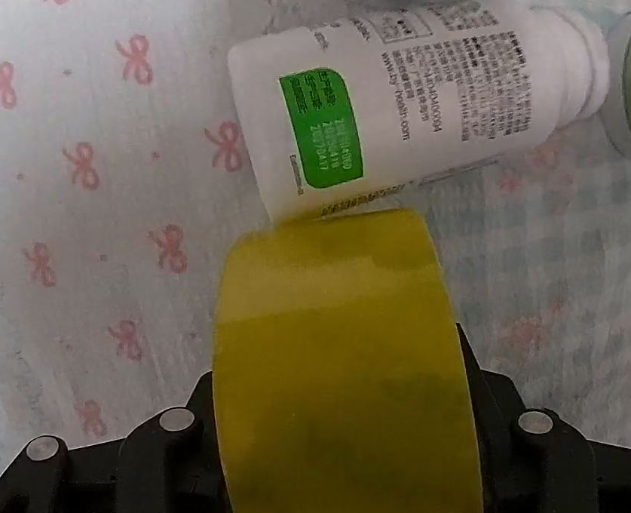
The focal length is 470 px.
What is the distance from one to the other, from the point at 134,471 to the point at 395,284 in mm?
58

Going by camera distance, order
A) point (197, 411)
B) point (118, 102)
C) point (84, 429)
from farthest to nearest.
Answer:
point (84, 429)
point (118, 102)
point (197, 411)

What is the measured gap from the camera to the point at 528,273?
5.53 inches

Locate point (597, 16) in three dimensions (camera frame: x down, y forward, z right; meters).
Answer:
(-0.081, 0.121, 0.095)

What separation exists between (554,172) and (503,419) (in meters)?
0.089

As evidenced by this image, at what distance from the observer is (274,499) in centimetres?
7.0

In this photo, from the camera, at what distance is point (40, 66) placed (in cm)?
10.2

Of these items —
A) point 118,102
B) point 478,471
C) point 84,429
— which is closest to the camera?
point 478,471

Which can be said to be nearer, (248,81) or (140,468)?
(140,468)

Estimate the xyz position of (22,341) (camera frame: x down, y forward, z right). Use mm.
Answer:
(27, 121, -91)

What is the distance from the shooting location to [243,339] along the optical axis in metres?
0.083

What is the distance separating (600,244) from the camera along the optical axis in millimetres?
143

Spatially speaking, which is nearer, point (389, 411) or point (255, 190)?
point (389, 411)

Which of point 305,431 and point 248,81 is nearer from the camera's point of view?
point 305,431

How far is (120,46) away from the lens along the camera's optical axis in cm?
10.5

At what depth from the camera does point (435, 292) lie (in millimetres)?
84

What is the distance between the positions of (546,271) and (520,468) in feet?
0.294

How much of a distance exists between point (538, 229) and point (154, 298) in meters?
0.119

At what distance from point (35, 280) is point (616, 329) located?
204 millimetres

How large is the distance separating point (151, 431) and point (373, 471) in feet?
0.135

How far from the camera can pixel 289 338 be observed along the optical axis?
0.082m

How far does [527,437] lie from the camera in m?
0.070

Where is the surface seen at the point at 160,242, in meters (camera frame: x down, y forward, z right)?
(-0.003, 0.121, -0.042)
